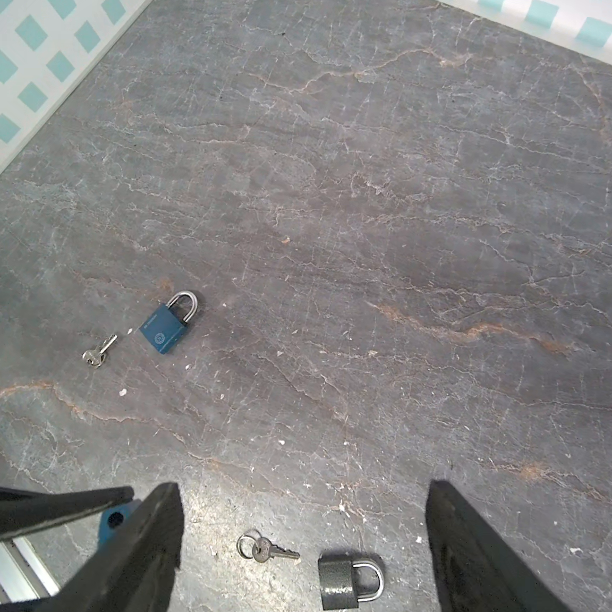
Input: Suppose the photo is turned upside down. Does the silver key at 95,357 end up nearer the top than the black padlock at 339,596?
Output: No.
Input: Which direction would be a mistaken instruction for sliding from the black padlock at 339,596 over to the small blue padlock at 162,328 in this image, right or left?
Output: Right.
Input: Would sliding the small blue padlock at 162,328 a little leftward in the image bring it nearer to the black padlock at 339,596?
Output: No.
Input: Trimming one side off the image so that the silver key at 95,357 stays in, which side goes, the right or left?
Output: Right.
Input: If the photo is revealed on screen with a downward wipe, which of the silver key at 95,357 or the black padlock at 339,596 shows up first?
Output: The silver key.
